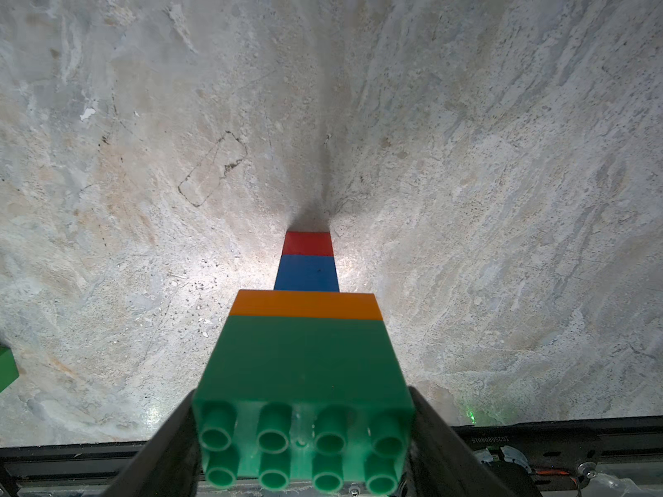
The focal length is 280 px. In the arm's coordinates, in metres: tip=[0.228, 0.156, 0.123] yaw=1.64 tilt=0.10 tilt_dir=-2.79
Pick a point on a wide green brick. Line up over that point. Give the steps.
Wide green brick: pixel (305, 365)
Spot straight below the gripper: (300, 404)
Offset right in the image ≈ 0.001 m
Offset up in the image ≈ 0.016 m
Image right, in the arm's axes = (cos(yaw), sin(yaw)) = (cos(1.64), sin(1.64)) = (-0.069, 0.998)
Image up, in the arm's axes = (-sin(yaw), cos(yaw)) = (-0.998, -0.069)
Move = offset right × image right + offset up × image up = 0.001 × (-0.069, 0.998) + 0.016 × (-0.998, -0.069) = (-0.016, 0.000) m
New position = tip + move = (0.228, 0.156) + (-0.016, 0.000) = (0.212, 0.156) m
Distance to move = √((-0.016)² + 0.000²) = 0.016 m
Lined up before moving (within 0.02 m)? 0.016 < 0.02, so yes
